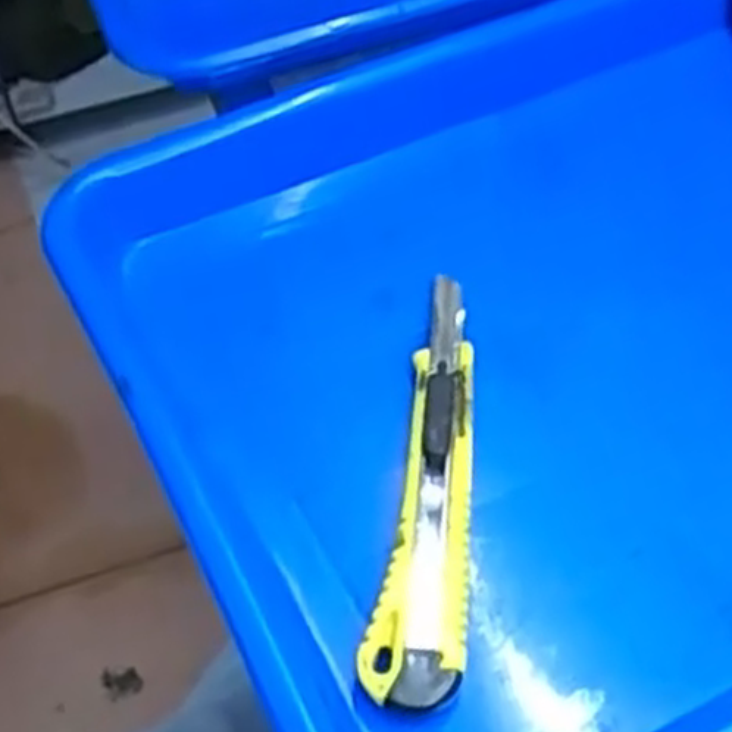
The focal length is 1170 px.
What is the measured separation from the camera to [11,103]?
4.705ft

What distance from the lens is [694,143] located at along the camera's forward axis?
0.42 metres

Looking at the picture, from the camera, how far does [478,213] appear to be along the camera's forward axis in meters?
0.41

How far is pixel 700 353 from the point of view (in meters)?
0.41

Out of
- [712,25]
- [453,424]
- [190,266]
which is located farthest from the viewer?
[712,25]

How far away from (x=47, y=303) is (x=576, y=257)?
121.1 centimetres

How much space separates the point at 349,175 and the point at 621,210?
3.90 inches

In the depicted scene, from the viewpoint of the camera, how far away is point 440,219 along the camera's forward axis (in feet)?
1.33

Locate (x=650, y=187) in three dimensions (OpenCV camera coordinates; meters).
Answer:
(0.103, -0.065, 0.421)

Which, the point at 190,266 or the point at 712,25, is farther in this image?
the point at 712,25

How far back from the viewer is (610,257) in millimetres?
414

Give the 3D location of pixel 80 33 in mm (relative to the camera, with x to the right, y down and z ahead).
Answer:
(-339, -396, 1383)

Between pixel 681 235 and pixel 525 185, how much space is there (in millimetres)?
59

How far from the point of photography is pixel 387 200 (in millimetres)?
405

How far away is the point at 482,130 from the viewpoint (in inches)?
16.46

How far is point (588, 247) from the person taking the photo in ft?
1.36

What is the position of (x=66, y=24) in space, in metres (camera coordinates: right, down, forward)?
(-0.352, -0.404, 1.374)

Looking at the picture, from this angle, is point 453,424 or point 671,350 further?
point 671,350

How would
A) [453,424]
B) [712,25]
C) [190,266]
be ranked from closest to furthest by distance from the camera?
[453,424] → [190,266] → [712,25]

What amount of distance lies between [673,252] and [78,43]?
112.4 cm

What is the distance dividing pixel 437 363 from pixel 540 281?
0.08 m

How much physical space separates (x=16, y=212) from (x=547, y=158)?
4.109 feet
